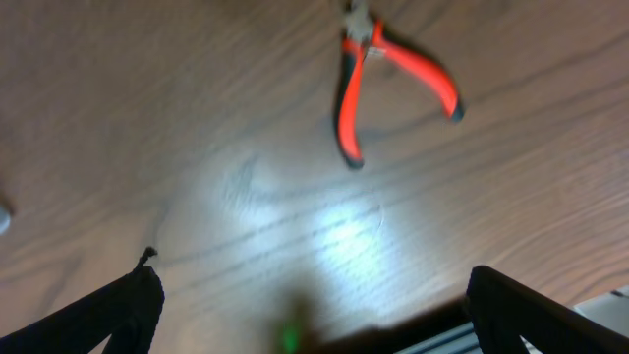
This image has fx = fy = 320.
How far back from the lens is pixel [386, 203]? It's 23.5 cm away.
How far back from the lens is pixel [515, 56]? It's 19.9 cm away.
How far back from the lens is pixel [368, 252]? It's 25.1 cm away.
